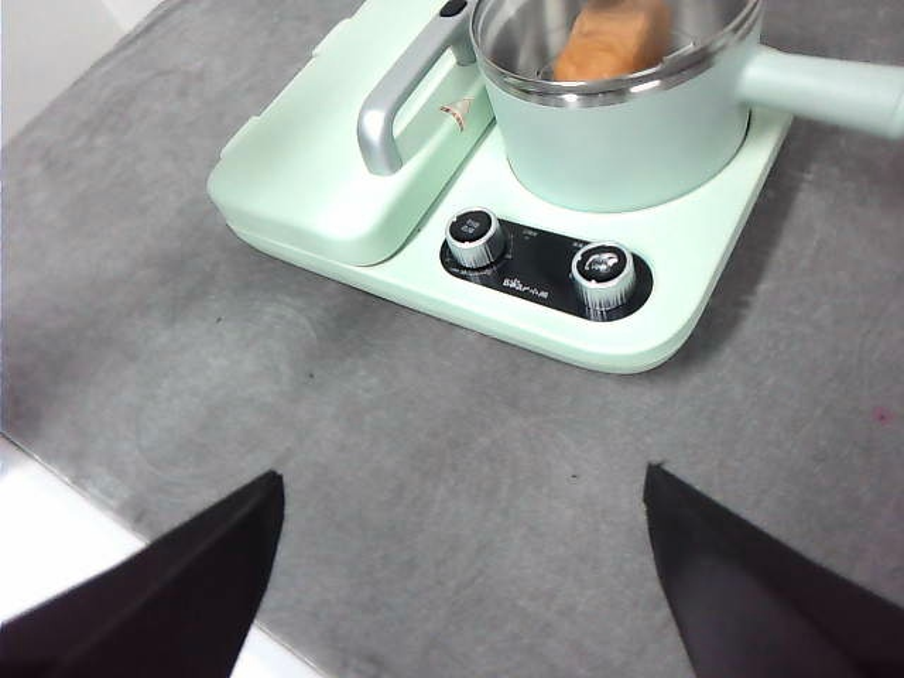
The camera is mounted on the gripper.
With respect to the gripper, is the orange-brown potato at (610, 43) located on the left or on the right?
Right
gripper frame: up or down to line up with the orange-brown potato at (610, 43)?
Up
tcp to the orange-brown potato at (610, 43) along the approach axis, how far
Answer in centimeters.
27.4 centimetres
